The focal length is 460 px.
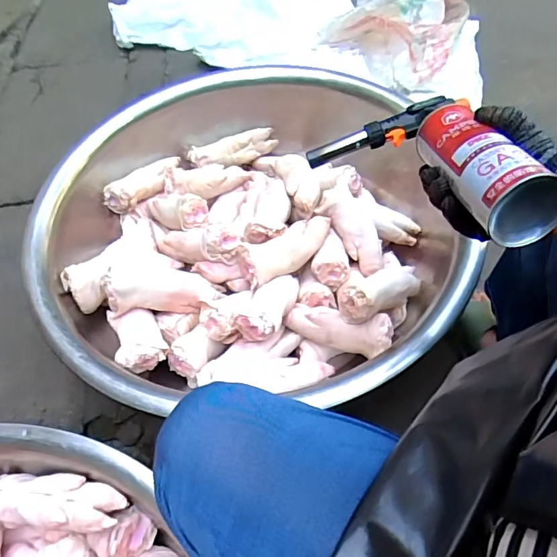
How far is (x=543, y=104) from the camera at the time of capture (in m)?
1.207

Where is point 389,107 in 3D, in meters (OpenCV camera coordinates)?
(0.230, -0.354, 0.950)

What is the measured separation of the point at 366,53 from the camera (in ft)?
4.596

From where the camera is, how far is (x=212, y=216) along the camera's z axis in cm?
96.5

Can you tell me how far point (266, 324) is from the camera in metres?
0.664

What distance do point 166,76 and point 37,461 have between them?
1.200 m

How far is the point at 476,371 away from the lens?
34.1 cm

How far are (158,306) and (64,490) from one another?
27.7cm

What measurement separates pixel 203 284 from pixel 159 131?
1.318ft

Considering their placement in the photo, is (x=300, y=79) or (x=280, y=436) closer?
(x=280, y=436)

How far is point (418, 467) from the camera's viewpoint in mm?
303

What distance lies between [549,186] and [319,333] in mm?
415

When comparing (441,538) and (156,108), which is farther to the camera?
(156,108)

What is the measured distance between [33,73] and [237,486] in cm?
145.6

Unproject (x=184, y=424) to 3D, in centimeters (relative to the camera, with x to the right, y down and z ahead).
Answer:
(-6.6, 10.2, 32.0)

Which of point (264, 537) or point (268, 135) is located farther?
point (268, 135)

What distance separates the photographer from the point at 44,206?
0.773 metres

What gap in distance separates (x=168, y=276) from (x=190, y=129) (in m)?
0.430

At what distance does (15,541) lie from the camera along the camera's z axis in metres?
0.581

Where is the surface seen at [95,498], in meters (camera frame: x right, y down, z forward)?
(-0.205, 0.247, 0.515)

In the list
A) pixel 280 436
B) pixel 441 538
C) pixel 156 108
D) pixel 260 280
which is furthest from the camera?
pixel 156 108

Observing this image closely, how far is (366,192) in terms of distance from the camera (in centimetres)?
93.4

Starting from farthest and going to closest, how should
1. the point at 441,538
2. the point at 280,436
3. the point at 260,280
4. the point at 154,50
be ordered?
the point at 154,50 > the point at 260,280 > the point at 280,436 > the point at 441,538
